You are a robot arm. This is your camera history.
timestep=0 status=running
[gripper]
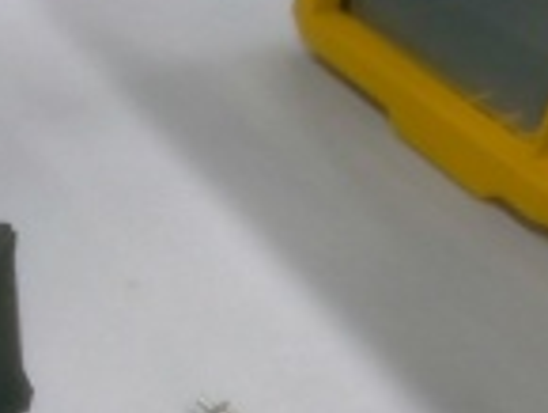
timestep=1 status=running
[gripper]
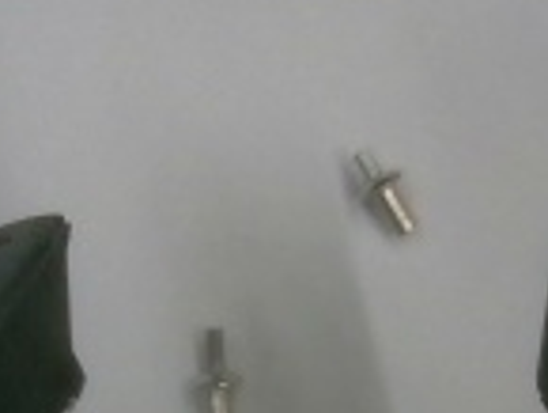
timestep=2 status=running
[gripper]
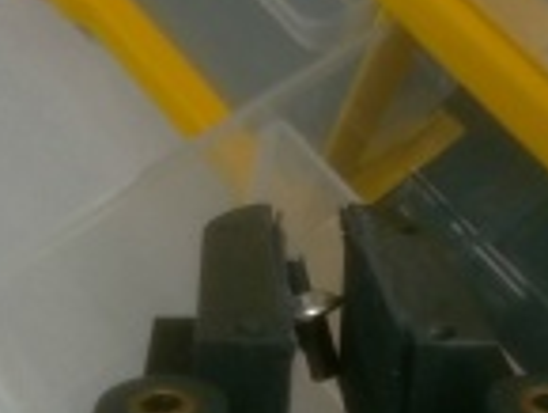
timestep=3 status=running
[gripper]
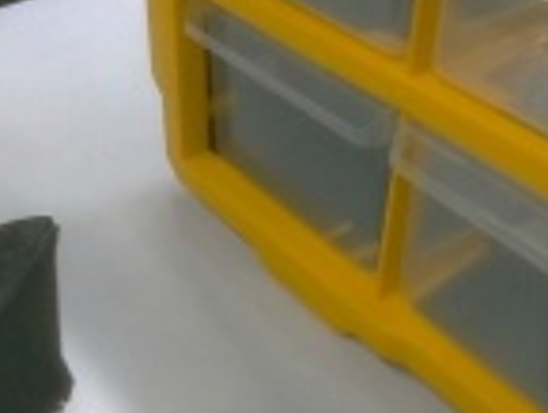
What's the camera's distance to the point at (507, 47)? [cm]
Approximately 23.1 centimetres.

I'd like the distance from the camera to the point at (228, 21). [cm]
Approximately 32.1 centimetres.

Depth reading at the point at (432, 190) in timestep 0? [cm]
Approximately 32.0 centimetres.

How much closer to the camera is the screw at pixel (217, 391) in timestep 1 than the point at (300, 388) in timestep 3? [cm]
16.7 centimetres.

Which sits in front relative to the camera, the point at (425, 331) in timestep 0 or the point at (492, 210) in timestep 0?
The point at (425, 331) in timestep 0.

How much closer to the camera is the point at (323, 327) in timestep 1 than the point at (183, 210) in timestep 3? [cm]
24.2 centimetres.

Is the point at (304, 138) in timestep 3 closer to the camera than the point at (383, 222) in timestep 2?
No.

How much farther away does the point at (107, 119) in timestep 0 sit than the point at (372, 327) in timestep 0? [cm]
Approximately 6.5 centimetres.

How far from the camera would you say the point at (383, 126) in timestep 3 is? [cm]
Approximately 26.9 centimetres.

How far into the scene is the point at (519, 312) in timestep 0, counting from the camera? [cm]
Approximately 27.6 centimetres.

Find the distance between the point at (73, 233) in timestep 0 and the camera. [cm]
Approximately 27.5 centimetres.

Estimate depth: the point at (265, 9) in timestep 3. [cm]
Approximately 29.9 centimetres.

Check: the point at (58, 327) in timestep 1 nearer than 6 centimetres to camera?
No.

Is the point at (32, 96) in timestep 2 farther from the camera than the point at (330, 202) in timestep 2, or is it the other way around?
The point at (32, 96) in timestep 2.

